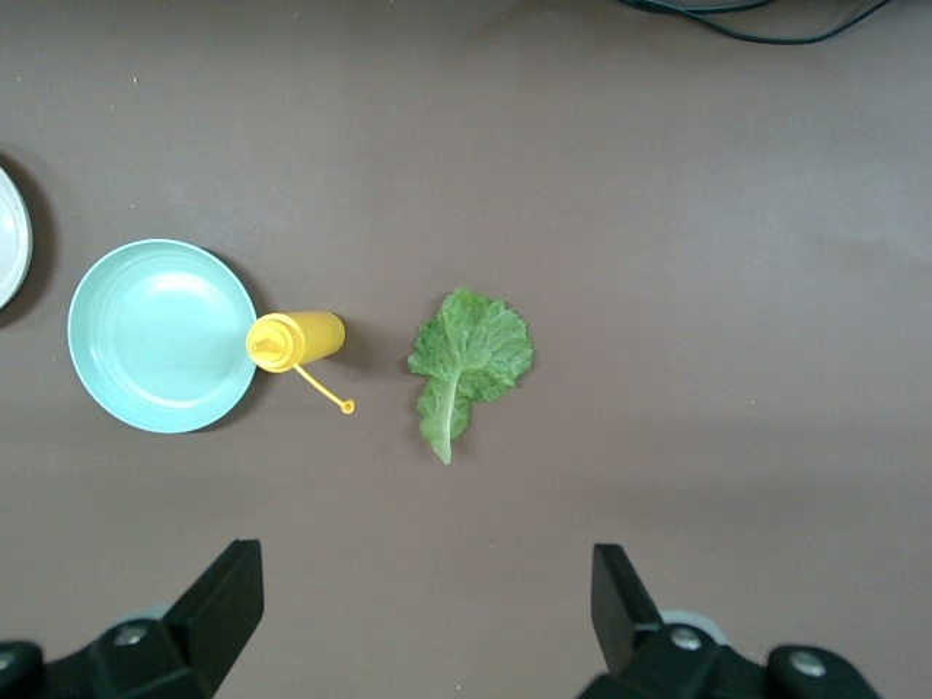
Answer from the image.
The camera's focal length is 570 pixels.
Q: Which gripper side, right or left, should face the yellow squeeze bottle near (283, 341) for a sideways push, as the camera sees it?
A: left
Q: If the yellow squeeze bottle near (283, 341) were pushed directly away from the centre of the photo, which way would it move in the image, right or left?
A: left
